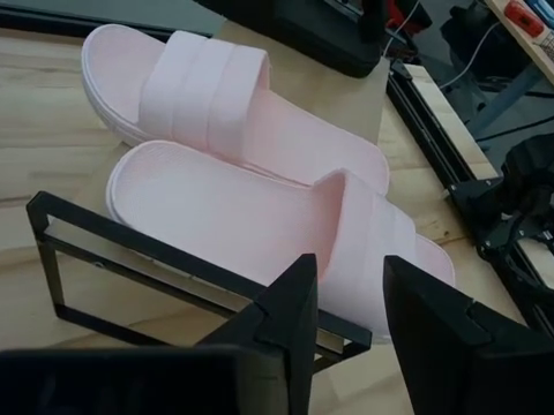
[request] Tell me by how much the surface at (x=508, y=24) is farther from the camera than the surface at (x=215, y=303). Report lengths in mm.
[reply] 1424
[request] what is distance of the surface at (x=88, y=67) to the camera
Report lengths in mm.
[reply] 273
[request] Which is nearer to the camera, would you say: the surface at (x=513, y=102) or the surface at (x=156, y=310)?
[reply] surface at (x=156, y=310)
